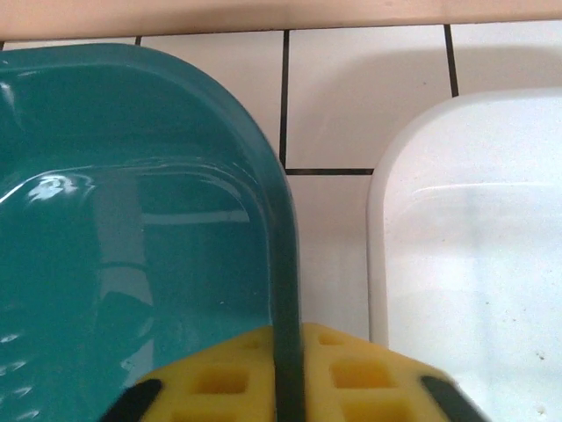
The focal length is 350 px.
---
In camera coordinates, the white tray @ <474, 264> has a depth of 170 millimeters.
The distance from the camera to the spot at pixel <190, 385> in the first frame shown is 62 millimeters.
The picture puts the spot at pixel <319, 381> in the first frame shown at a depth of 61 millimeters.
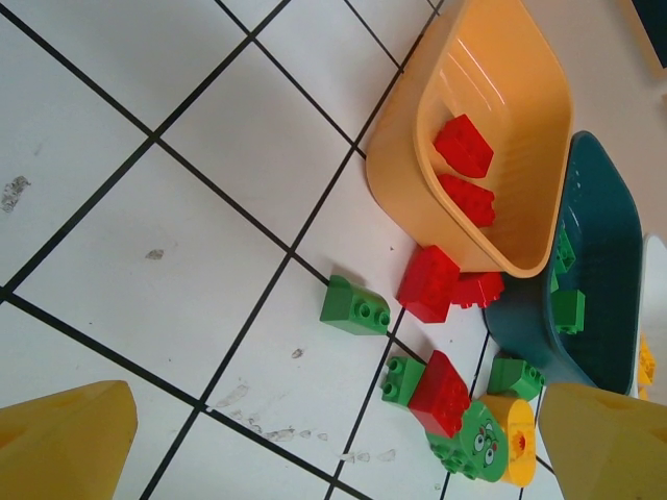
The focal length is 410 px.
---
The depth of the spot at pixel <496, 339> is 355 millimeters.
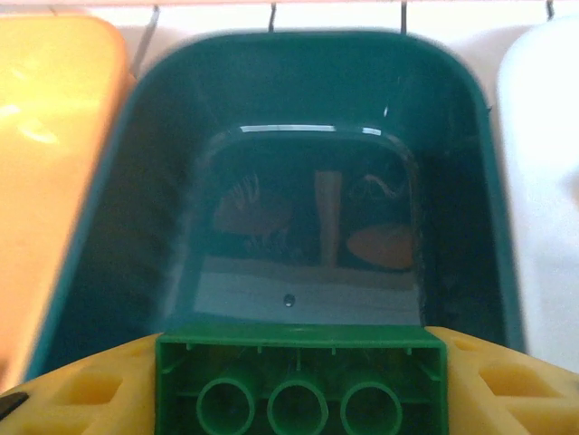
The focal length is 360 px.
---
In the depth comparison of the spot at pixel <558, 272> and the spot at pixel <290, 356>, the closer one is the spot at pixel <290, 356>.
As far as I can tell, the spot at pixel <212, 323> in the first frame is 142 millimeters from the camera.
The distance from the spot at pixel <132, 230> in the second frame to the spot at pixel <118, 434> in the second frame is 135 millimeters.
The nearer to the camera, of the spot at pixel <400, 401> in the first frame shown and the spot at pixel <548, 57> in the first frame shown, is the spot at pixel <400, 401> in the first frame shown.
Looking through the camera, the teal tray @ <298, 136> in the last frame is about 223 millimeters away.
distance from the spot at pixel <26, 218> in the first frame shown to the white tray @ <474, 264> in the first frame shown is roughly 211 millimeters
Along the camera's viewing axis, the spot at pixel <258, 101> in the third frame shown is 210 millimeters out.
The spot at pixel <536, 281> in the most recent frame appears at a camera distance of 176 millimeters.
